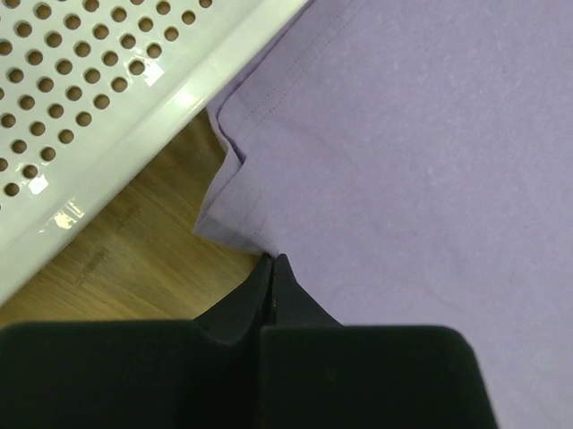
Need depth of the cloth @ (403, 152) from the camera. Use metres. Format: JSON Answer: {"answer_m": 0.21}
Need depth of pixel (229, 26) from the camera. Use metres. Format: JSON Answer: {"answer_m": 0.18}
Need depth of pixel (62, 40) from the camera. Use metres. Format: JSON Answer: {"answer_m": 0.16}
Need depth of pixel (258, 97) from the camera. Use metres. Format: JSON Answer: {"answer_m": 0.19}
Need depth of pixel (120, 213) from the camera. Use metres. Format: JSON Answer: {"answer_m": 0.18}
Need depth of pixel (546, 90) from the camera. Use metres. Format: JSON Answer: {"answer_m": 0.24}
